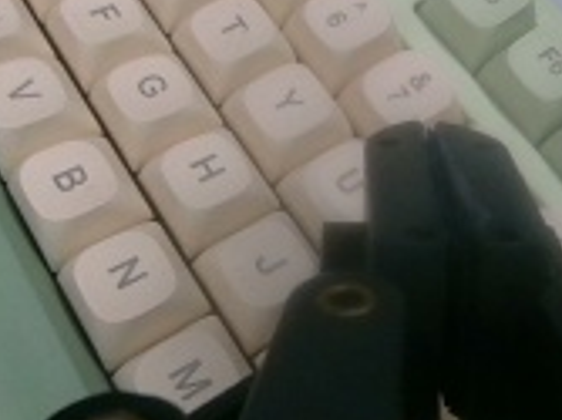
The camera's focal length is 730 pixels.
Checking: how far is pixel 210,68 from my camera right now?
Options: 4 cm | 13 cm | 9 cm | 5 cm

13 cm

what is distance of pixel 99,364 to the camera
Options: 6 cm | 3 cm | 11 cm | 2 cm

11 cm

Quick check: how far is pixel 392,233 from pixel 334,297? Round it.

1 cm.

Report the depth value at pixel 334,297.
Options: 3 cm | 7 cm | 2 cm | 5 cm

7 cm

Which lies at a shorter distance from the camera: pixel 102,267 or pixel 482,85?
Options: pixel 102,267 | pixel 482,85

pixel 102,267

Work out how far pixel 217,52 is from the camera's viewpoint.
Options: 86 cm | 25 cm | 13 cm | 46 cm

13 cm

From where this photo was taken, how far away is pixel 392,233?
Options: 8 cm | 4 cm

8 cm

